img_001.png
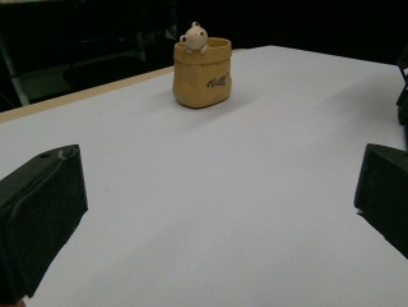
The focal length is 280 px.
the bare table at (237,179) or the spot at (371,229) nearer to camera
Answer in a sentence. The spot at (371,229) is closer to the camera.
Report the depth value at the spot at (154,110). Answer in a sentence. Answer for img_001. It's 0.383 meters away.
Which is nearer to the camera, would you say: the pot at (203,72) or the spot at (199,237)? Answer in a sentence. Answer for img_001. The spot at (199,237) is in front.
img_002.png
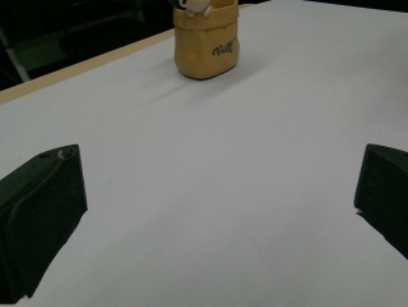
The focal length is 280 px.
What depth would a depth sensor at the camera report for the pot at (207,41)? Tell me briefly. 0.316 meters from the camera.
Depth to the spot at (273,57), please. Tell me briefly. Roughly 0.382 meters.
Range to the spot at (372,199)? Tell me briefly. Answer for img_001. Depth: 0.087 meters.
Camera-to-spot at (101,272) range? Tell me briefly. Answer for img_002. Estimated at 0.165 meters.
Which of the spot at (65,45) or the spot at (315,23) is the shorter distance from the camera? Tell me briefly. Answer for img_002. Looks like the spot at (315,23).
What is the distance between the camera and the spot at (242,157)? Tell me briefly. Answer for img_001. Close to 0.278 meters.
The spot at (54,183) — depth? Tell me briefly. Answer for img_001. About 0.074 meters from the camera.
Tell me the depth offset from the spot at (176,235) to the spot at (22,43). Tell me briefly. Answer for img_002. By about 1.204 meters.
